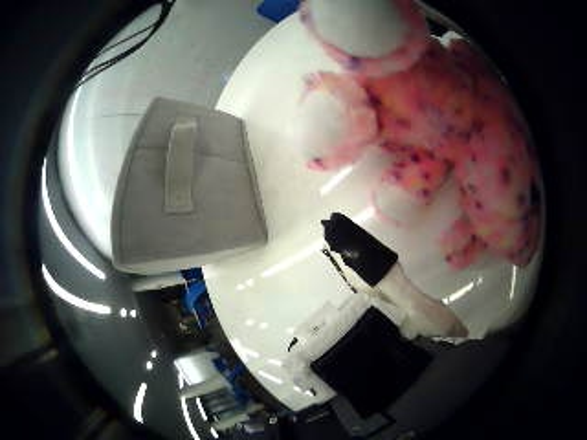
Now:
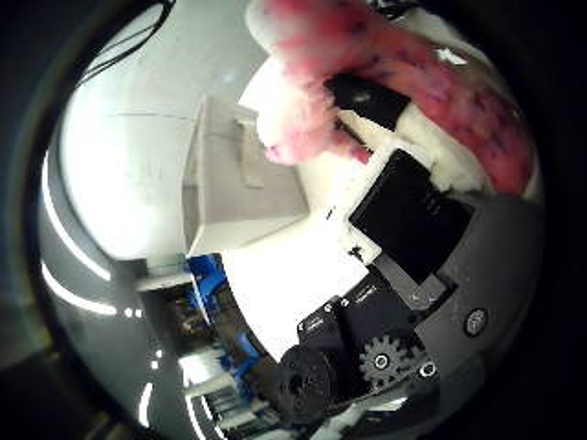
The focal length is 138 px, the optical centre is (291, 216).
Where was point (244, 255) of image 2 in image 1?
[217, 272]
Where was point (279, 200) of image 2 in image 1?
[216, 229]
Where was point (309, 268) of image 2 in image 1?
[271, 306]
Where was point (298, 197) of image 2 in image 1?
[250, 220]
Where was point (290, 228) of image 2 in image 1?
[251, 254]
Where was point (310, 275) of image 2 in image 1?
[273, 314]
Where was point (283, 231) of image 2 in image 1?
[245, 256]
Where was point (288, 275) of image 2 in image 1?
[253, 307]
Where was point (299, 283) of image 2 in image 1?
[263, 318]
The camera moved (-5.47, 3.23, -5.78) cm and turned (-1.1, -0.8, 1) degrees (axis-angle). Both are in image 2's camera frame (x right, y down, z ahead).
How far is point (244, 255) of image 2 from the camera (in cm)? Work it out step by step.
In image 1: (217, 272)
Lens distortion: too large to triangulate
Estimated depth ~ 40.0 cm
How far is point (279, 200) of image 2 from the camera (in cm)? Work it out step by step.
In image 1: (216, 229)
Lens distortion: too large to triangulate
Estimated depth ~ 18.2 cm
